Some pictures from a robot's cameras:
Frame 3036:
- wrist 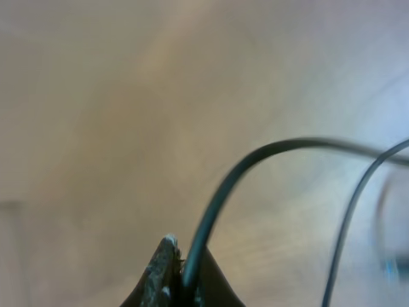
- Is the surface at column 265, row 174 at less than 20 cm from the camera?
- No
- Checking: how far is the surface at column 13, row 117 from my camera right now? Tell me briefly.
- That's 57.8 cm.
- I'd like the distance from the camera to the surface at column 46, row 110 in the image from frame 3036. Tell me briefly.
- Looks like 60.2 cm.
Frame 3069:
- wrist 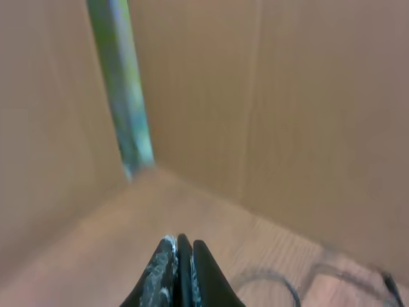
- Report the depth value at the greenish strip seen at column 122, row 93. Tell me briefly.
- Looks like 48.1 cm.
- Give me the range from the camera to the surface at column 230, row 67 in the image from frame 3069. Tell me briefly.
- 36.4 cm or so.
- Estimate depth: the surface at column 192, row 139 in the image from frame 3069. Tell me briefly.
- The surface at column 192, row 139 in the image from frame 3069 sits about 49.3 cm away.
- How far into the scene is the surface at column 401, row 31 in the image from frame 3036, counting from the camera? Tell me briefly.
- It's 22.8 cm away.
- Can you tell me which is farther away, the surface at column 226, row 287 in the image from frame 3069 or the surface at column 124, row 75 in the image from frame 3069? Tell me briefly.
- I'd go with the surface at column 124, row 75 in the image from frame 3069.
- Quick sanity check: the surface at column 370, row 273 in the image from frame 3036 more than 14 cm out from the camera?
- Yes
